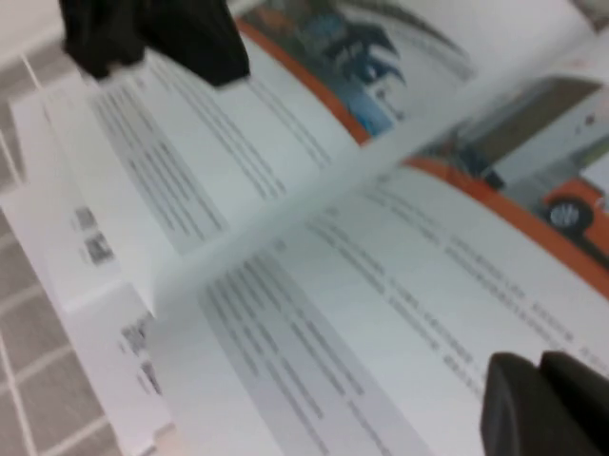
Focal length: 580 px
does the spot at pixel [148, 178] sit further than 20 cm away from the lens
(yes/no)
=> yes
